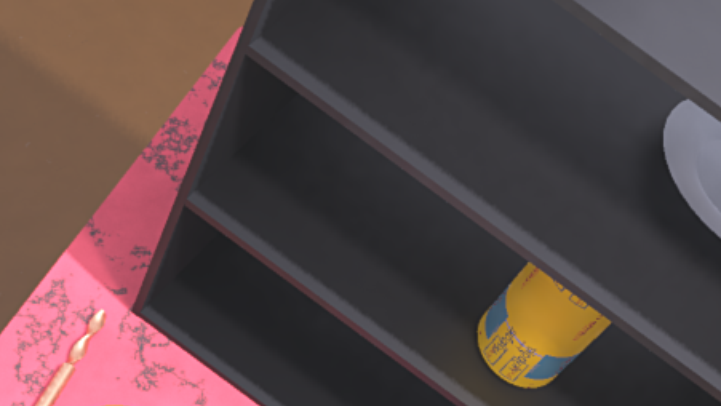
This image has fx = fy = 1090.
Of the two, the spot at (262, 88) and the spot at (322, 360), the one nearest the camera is the spot at (262, 88).
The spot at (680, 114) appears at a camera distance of 733mm.
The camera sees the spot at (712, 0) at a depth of 558mm.
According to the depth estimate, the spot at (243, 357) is 897mm from the camera.
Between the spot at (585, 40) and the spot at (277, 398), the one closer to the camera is the spot at (585, 40).
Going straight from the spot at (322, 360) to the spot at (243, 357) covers 66mm.
